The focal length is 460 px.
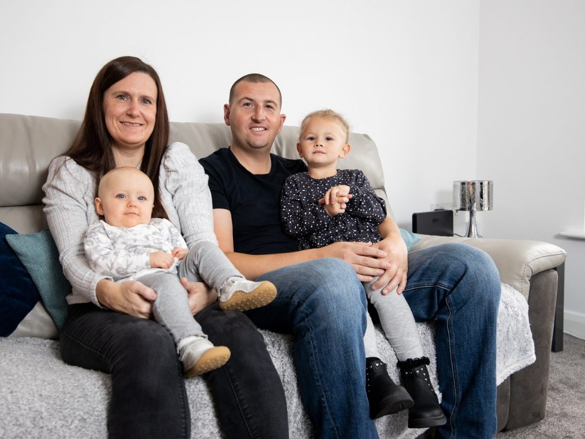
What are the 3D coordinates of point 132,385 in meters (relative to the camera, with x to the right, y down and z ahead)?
(-0.30, 0.31, 0.85)

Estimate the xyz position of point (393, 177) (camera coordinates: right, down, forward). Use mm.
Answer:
(645, -269, 2951)

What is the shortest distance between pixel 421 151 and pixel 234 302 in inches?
94.1

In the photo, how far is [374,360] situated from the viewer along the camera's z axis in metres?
1.14

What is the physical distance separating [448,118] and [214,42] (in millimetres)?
1813

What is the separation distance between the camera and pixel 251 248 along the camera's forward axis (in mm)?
1577

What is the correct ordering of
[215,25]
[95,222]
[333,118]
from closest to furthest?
[95,222], [333,118], [215,25]

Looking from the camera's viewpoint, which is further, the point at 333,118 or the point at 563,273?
the point at 563,273

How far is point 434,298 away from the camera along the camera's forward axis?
52.8 inches

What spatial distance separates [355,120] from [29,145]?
1823 mm

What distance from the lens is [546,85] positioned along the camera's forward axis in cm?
290

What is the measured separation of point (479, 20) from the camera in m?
3.32

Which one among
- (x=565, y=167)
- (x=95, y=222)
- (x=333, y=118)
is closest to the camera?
(x=95, y=222)

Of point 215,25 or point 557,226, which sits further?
point 557,226

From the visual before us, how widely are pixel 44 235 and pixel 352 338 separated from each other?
36.6 inches

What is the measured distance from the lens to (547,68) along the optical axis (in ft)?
9.50

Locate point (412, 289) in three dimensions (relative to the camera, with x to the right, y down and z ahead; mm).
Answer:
(355, 208, 1366)

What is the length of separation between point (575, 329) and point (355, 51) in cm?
211

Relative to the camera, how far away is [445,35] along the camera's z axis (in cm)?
314

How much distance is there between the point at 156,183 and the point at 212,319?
0.53m

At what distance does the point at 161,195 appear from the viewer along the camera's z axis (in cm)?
139

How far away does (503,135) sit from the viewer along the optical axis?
320 cm

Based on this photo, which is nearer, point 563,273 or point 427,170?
point 563,273
